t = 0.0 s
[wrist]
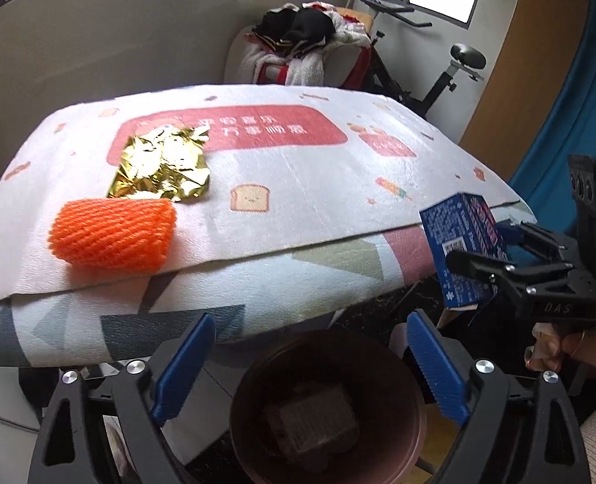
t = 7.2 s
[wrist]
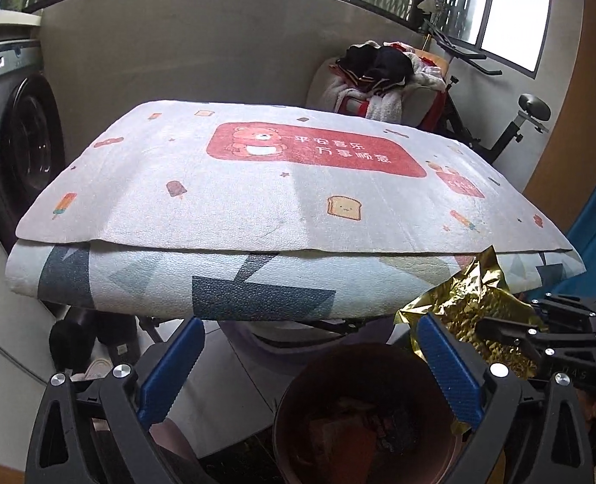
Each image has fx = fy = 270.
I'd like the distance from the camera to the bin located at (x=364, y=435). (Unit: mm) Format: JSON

{"value_mm": 348}

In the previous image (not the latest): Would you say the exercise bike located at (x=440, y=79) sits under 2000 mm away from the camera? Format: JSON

{"value": true}

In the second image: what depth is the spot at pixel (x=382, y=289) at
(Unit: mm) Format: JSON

{"value_mm": 227}

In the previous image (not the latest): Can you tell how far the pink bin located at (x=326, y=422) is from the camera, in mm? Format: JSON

{"value_mm": 372}

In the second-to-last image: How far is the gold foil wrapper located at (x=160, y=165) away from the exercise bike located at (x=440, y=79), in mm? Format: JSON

{"value_mm": 1436}

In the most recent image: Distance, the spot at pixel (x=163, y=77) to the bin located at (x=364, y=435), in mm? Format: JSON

{"value_mm": 1365}

